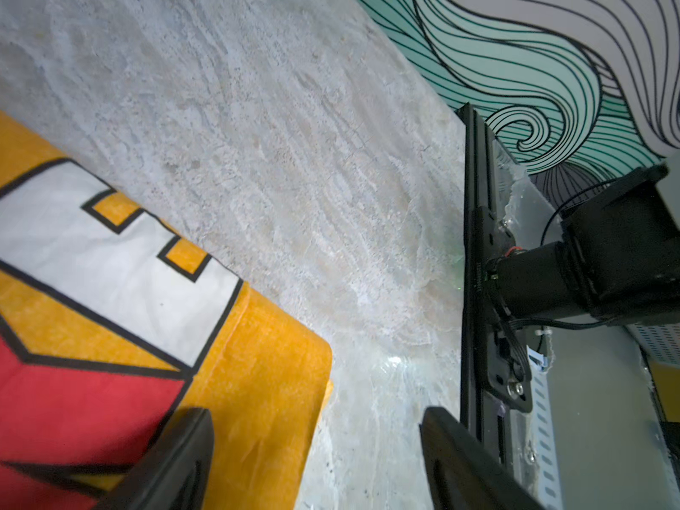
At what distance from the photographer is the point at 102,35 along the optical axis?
0.490 feet

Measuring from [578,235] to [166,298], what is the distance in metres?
0.293

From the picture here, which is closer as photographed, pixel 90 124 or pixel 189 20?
pixel 90 124

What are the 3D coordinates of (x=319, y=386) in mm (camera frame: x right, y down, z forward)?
(-10, 57, 131)

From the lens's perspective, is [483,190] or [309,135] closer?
[309,135]

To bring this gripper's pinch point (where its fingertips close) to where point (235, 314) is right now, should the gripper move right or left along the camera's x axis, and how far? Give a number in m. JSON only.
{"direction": "left", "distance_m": 0.036}

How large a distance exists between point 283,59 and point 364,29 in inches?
6.75

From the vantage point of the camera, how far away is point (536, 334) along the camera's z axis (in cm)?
32.0

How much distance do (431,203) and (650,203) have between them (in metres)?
0.151

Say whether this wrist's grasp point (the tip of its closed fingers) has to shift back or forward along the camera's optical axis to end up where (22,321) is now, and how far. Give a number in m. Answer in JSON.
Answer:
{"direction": "back", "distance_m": 0.021}

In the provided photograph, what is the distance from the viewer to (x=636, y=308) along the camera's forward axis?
0.713ft

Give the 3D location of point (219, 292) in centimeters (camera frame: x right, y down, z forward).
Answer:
(-5.0, 1.5, 11.4)

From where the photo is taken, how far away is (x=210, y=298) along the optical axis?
0.111m

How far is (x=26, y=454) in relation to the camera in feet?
0.221

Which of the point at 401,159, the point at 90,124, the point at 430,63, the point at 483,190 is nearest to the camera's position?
the point at 90,124

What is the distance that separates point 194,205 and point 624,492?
1.693 ft

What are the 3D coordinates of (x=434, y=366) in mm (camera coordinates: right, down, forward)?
(72, 81, 225)

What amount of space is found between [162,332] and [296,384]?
58 mm

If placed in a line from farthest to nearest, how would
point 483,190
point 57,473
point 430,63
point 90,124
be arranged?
point 430,63 > point 483,190 > point 90,124 > point 57,473

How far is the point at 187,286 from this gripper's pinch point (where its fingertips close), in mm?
67

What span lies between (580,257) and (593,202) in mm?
42

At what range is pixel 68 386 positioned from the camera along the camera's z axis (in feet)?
0.245

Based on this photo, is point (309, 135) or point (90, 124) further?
point (309, 135)

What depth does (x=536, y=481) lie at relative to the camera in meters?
0.242

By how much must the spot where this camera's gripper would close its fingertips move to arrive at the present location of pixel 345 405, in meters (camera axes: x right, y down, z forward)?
(0.010, 0.031, 0.072)

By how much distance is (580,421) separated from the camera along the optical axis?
334mm

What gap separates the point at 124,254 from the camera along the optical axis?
0.316ft
